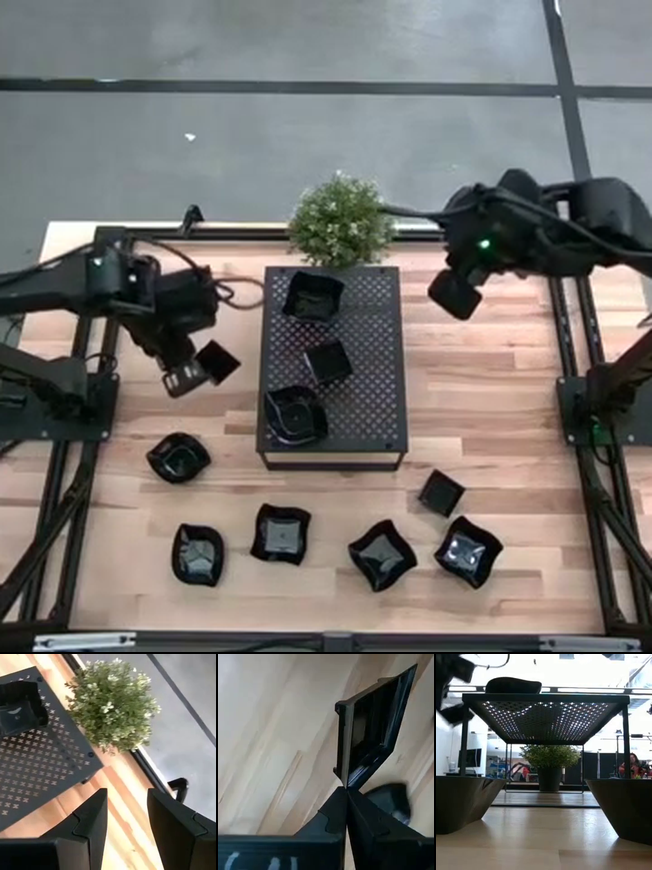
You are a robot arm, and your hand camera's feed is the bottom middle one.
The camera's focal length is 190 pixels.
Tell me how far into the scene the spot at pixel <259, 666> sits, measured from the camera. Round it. It's 0.24 m away.
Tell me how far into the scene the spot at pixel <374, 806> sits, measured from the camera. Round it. It's 0.08 m away.
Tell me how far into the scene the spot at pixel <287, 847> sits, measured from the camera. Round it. It's 0.03 m away.
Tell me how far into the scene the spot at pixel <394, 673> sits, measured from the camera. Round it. It's 0.26 m away.
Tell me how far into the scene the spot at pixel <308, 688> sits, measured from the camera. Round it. It's 0.25 m away.
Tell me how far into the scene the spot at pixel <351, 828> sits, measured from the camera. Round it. It's 0.09 m away.
